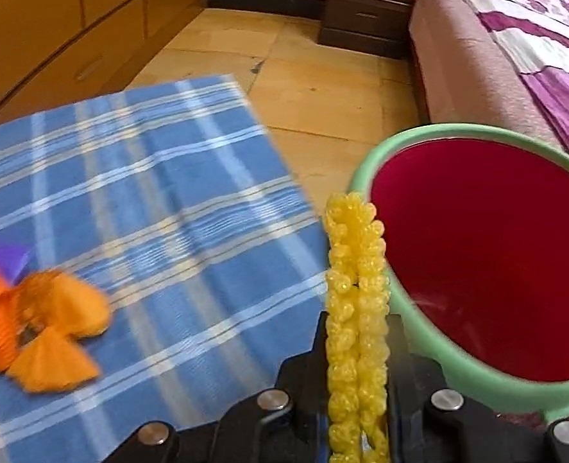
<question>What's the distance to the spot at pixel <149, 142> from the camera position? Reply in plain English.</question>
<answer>Looking through the camera, the spot at pixel <149, 142> is about 0.31 m away.</answer>
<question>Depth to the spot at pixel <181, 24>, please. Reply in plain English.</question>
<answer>The spot at pixel <181, 24> lies at roughly 1.67 m from the camera.</answer>
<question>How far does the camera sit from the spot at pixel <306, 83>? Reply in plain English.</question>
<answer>The camera is separated from the spot at pixel <306, 83> by 1.48 m.</answer>
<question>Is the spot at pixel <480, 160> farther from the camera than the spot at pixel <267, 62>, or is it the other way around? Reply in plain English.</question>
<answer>In this photo, of the spot at pixel <480, 160> and the spot at pixel <267, 62>, the more distant one is the spot at pixel <267, 62>.</answer>
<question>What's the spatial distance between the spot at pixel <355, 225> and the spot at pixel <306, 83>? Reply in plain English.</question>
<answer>The Euclidean distance from the spot at pixel <355, 225> to the spot at pixel <306, 83> measures 1.49 m.</answer>
